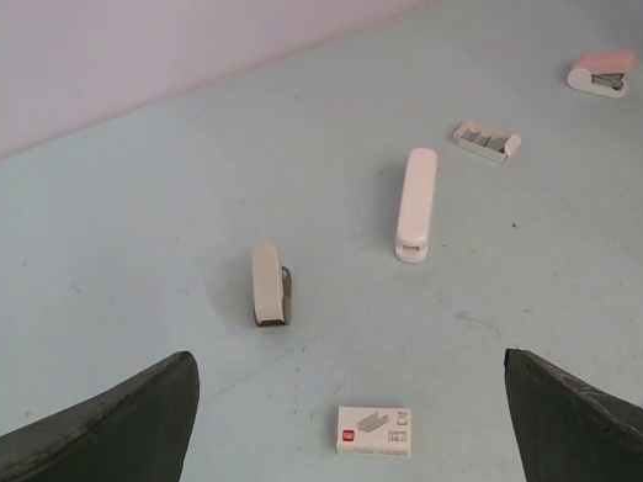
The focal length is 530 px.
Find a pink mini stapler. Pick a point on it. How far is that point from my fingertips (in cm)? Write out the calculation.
Where the fingertips would meet: at (350, 361), depth ~ 14.9 cm
Pink mini stapler: at (598, 73), depth ~ 58.6 cm
Forward = object depth - fingertip depth = 58.6 - 14.9 = 43.7 cm
Right of the fingertips ~ 27.1 cm
Down from the fingertips ~ -26.8 cm
Distance = sqrt(forward**2 + right**2 + down**2) = sqrt(43.7**2 + 27.1**2 + (-26.8)**2) = 58.0 cm
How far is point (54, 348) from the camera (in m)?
0.461
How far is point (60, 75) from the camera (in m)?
0.567
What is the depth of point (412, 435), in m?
0.401
